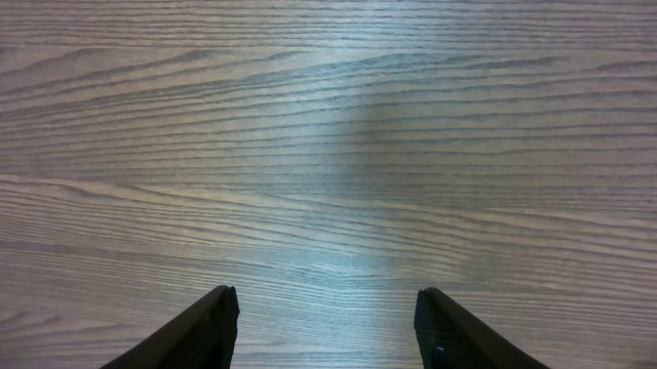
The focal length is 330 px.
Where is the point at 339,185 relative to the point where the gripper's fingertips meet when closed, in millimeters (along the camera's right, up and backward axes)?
(12, 33, -191)

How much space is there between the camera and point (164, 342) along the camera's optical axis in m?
0.06

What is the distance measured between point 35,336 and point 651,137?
0.64 meters

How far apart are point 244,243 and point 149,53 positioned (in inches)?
7.18

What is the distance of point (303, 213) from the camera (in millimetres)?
298

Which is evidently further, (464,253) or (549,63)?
(464,253)

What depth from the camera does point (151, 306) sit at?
1.156 feet

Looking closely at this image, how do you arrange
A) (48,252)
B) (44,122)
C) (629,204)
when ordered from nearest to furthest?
(629,204) → (44,122) → (48,252)

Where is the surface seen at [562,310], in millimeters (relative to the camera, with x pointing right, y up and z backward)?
(211, -113, -294)

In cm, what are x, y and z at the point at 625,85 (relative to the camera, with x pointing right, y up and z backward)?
(21.5, 7.0, -23.6)

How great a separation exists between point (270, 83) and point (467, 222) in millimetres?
200

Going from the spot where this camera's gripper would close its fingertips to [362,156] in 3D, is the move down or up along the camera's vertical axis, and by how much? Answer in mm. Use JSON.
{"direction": "up", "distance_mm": 57}

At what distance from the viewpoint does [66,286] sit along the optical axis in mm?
358

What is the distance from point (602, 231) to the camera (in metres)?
0.27

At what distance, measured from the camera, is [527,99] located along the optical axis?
0.811 feet

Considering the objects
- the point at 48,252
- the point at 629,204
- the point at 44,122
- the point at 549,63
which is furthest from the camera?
the point at 48,252

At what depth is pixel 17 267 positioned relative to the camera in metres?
0.36

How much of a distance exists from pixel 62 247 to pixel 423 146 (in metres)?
0.37

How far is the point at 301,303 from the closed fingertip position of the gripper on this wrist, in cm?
24.8

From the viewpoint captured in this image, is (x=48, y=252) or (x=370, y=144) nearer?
(x=370, y=144)

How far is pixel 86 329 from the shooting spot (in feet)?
1.23

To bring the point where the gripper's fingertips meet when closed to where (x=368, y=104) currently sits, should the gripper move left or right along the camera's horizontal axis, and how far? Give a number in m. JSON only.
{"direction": "right", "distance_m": 0.034}

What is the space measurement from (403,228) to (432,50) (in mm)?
145

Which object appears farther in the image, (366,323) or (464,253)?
(366,323)

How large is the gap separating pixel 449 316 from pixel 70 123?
35.5 cm

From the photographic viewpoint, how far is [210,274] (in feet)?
1.08

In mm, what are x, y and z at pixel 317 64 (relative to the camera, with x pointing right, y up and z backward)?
(-6, 92, -258)
